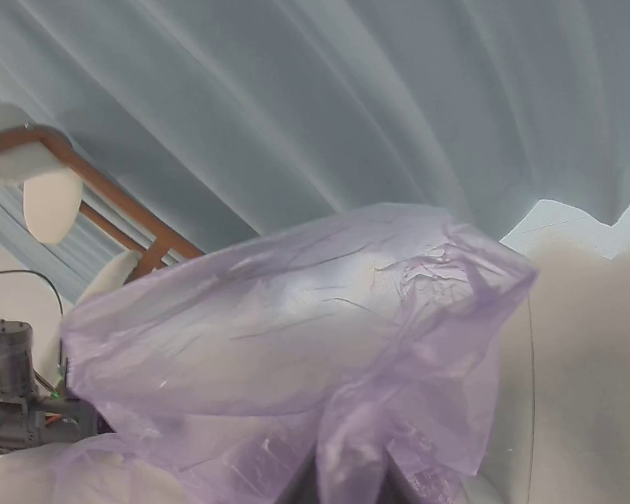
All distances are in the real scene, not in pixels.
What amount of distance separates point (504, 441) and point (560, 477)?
8.1cm

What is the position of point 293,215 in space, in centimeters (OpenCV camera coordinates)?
(-4.4, -7.3, 56.6)

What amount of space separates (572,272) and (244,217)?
0.569m

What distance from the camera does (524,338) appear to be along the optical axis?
308 millimetres

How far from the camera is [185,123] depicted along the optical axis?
0.461 metres

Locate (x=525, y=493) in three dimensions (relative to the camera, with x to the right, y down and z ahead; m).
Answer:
(0.226, 0.258, 0.183)

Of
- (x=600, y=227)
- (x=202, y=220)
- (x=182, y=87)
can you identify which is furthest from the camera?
(x=202, y=220)

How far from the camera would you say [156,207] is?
2.057ft

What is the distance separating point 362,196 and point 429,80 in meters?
0.196

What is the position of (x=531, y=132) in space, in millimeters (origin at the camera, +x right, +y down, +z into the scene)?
(296, -179, 315)

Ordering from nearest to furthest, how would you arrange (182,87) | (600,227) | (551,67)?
(551,67), (600,227), (182,87)

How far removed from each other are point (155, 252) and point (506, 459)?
61.1cm

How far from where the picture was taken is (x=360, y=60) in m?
0.331

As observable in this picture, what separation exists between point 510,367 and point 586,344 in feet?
0.344

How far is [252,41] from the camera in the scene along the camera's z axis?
32.6cm

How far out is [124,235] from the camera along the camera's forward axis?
674 mm

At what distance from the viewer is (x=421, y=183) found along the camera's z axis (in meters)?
0.448

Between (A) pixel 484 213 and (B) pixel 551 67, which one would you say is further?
(A) pixel 484 213

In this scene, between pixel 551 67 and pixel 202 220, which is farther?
pixel 202 220

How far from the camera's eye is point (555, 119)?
0.939 ft

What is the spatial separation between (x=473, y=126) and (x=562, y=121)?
5.28 inches

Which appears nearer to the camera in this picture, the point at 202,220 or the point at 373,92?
the point at 373,92

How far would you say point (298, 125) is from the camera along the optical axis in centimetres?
38.2
